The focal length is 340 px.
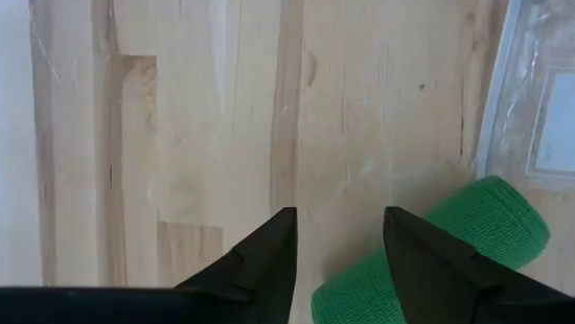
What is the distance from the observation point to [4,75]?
22.9 centimetres

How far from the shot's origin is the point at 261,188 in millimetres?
201

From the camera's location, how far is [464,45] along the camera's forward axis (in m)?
0.172

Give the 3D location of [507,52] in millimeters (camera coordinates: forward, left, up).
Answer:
(168, -112, 56)

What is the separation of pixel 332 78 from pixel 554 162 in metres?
0.123

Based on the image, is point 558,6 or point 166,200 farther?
point 166,200

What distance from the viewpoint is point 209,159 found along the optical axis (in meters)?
0.206

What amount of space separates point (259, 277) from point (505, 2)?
186 millimetres

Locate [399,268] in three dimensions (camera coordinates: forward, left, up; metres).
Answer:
(0.088, -0.030, -0.028)

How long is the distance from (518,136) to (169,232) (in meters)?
0.207

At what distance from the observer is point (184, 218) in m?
0.213

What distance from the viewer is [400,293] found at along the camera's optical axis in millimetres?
87

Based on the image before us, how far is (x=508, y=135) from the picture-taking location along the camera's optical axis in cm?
17.1

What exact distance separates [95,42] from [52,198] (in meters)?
0.107

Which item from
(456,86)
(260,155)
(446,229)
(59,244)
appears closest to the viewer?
(446,229)

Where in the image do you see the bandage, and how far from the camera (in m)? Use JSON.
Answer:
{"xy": [496, 225], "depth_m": 0.146}

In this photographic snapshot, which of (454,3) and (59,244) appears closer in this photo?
(454,3)

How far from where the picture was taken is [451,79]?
17.5 centimetres
